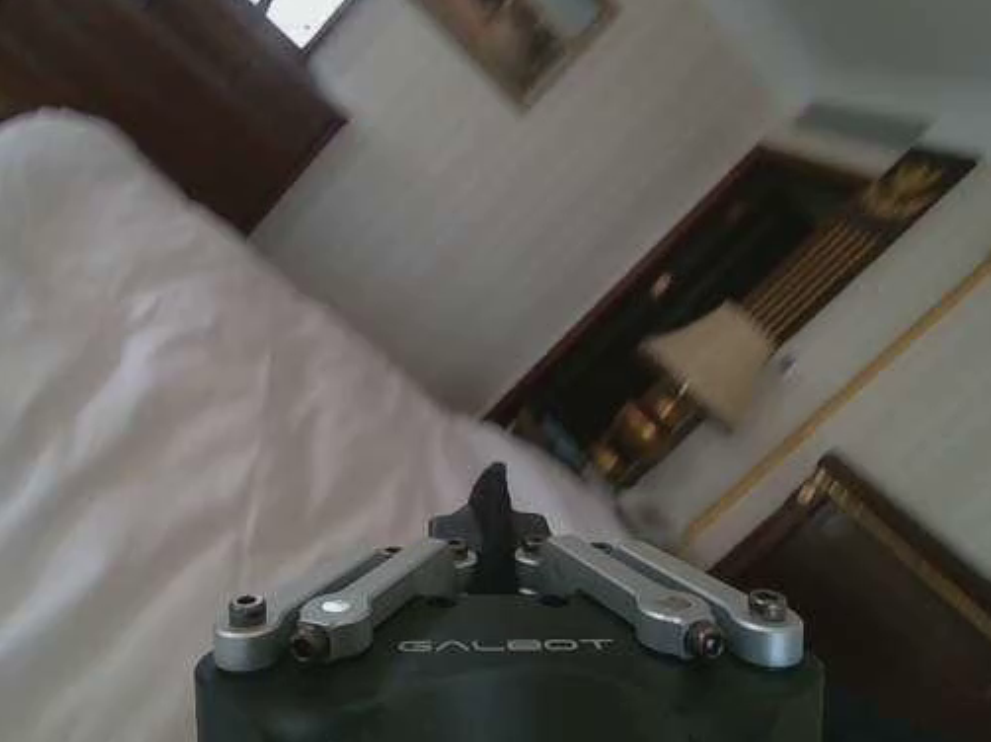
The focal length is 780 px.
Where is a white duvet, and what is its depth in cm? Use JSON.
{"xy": [83, 419], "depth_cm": 71.7}
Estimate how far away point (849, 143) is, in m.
3.156
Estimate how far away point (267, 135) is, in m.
2.832
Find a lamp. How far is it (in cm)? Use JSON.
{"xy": [715, 358], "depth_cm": 252.3}
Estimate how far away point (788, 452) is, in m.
2.447
